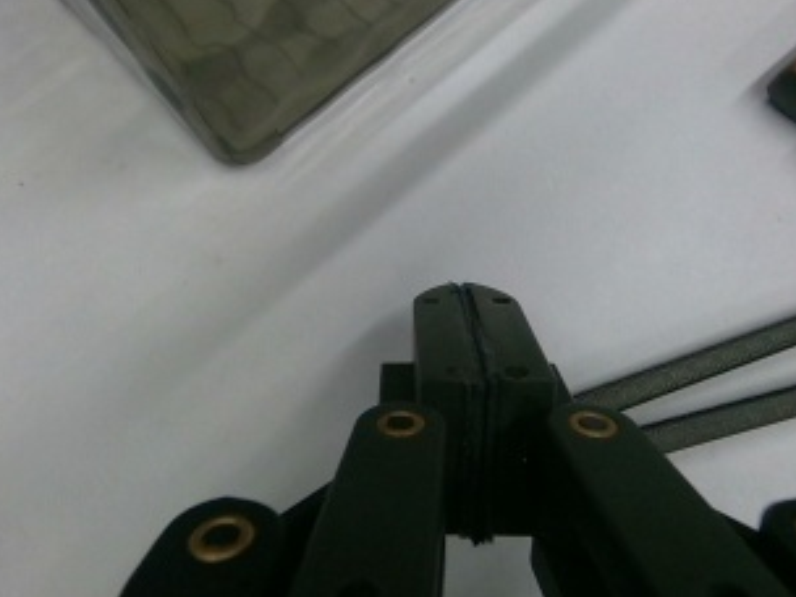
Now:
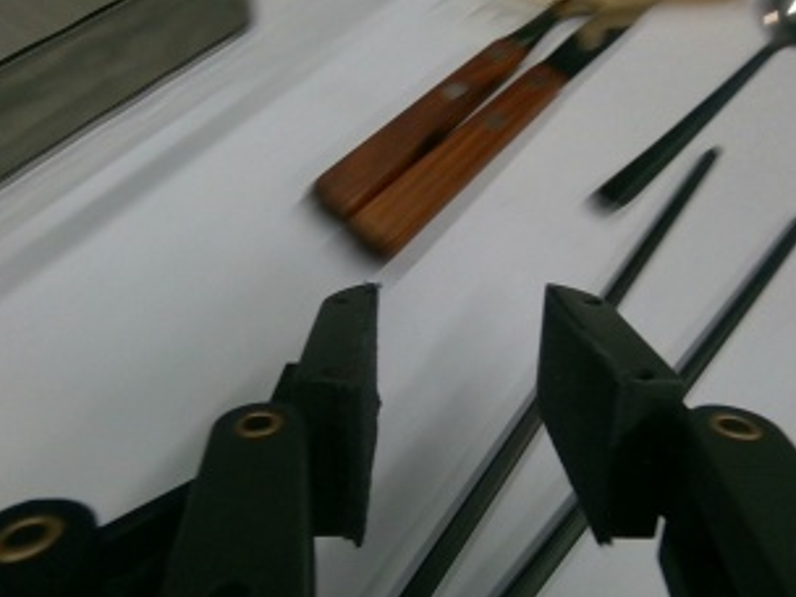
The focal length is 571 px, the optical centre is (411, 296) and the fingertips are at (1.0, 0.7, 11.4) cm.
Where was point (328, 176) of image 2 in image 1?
out of view
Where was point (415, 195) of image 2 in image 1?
out of view
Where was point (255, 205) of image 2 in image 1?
[686, 95]
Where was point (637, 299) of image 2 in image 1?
out of view
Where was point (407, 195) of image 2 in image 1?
out of view
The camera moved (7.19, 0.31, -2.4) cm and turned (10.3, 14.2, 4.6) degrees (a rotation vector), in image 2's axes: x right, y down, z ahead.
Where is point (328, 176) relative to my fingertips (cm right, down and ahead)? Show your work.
In image 1: out of view, so can't triangulate
Depth by eye ≈ 16.4 cm
Right of the camera = (x − centre x) × depth / focal length = (328 − 411) × 16.4 / 571 = -2.4 cm
Down from the camera = (y − centre y) × depth / focal length = (176 − 296) × 16.4 / 571 = -3.4 cm
Offset = (right, down, depth) − fingertips = (-2.4, -3.4, 16.4) − (1.0, 0.7, 11.4) = (-3.4, -4.1, 5.0) cm
Between the fingers? no
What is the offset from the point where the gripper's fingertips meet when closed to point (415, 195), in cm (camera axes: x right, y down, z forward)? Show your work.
In image 1: out of view, so can't triangulate
Depth by eye ≈ 16.3 cm
Right of the camera = (x − centre x) × depth / focal length = (415 − 411) × 16.3 / 571 = 0.1 cm
Down from the camera = (y − centre y) × depth / focal length = (195 − 296) × 16.3 / 571 = -2.9 cm
Offset = (right, down, depth) − fingertips = (0.1, -2.9, 16.3) − (1.0, 0.7, 11.4) = (-0.9, -3.6, 4.9) cm
Between the fingers? no
